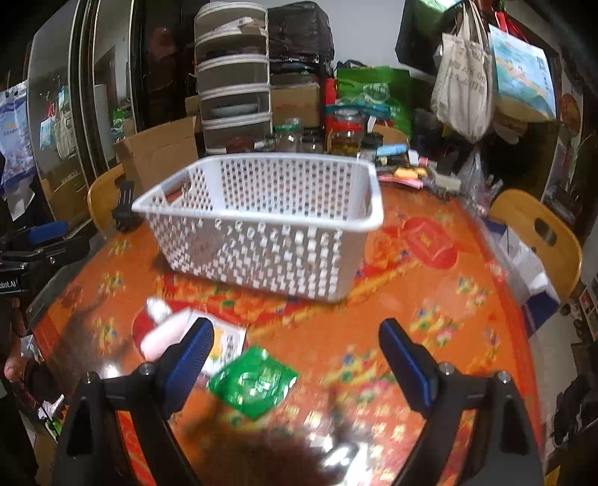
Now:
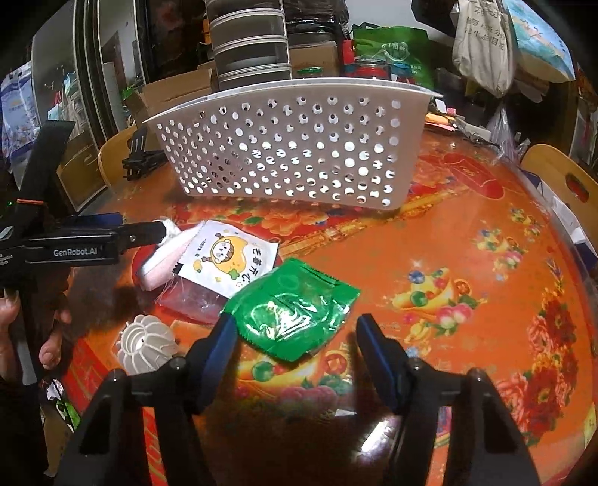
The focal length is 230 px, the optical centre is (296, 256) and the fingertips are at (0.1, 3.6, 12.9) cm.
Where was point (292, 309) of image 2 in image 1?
[253, 386]
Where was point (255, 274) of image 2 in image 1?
[229, 357]
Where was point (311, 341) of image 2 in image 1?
[265, 407]
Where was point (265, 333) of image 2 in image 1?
[236, 400]
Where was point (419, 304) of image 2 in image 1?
[345, 381]
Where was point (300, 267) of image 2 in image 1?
[260, 354]
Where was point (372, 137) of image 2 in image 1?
[317, 257]
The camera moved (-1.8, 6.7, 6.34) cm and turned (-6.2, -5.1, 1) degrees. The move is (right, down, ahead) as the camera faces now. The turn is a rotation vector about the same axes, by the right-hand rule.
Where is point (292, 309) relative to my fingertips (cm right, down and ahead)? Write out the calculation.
In image 1: (253, 386)
Lens distortion: too large to triangulate
Estimated depth ≈ 13.6 cm
Right of the camera = (x - centre x) × depth / focal length = (292 - 296) × 13.6 / 230 = -0.2 cm
Down from the camera = (y - centre y) × depth / focal length = (309 - 256) × 13.6 / 230 = 3.1 cm
Offset = (right, down, depth) - fingertips = (-0.2, 3.1, 13.6) - (0.1, 3.6, 12.9) = (-0.3, -0.5, 0.7) cm
Between the fingers? maybe
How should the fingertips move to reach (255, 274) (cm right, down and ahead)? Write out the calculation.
In image 1: (229, 357)
Lens distortion: too large to triangulate
Estimated depth ≈ 16.2 cm
Right of the camera = (x - centre x) × depth / focal length = (255 - 296) × 16.2 / 230 = -2.9 cm
Down from the camera = (y - centre y) × depth / focal length = (274 - 256) × 16.2 / 230 = 1.3 cm
Offset = (right, down, depth) - fingertips = (-2.9, 1.3, 16.2) - (0.1, 3.6, 12.9) = (-3.0, -2.3, 3.3) cm
Between the fingers? no
